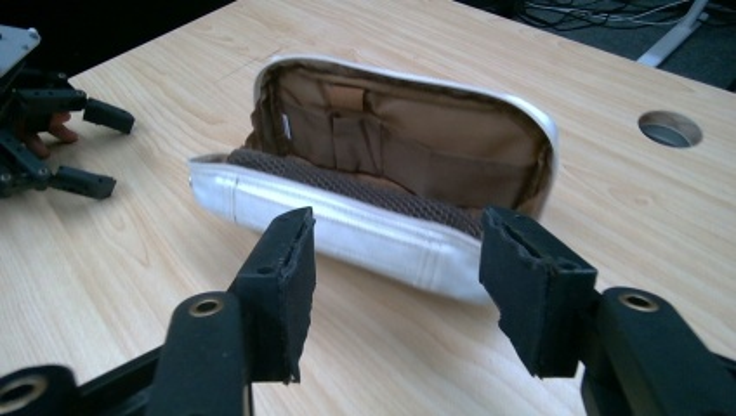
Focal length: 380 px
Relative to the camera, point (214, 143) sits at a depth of 36.2 centimetres.
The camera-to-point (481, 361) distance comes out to 22.8 centimetres.
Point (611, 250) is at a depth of 26.8 centimetres.
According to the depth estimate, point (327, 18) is 49.5 centimetres from the camera.
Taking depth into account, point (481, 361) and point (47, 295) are 30.7 centimetres apart.
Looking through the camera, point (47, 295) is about 27.3 centimetres away.
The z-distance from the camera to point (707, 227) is 27.3 centimetres.
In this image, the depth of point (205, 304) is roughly 6.7 centimetres.
